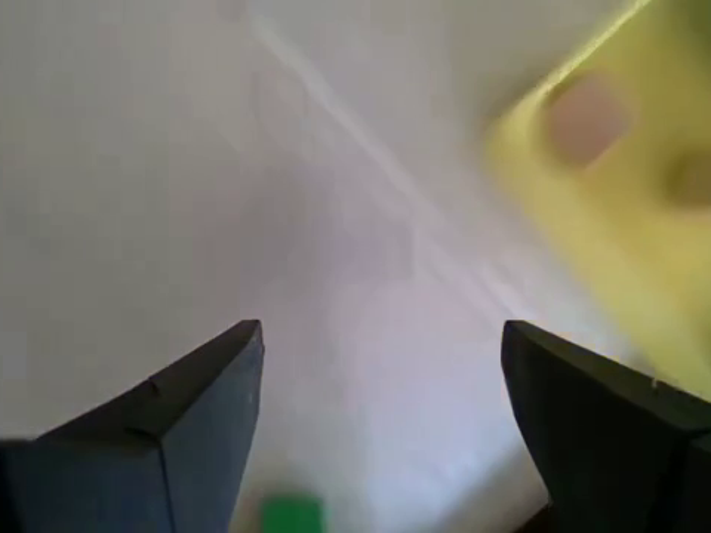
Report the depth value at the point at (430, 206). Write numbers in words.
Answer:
two hundred twenty-eight millimetres
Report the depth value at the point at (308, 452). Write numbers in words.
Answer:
two hundred thirty-seven millimetres
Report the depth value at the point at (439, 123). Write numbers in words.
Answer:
two hundred twenty-three millimetres
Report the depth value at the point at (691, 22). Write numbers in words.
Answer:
two hundred twenty-three millimetres
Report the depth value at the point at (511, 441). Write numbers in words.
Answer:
two hundred forty-eight millimetres
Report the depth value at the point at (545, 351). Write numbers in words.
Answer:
eighty-nine millimetres
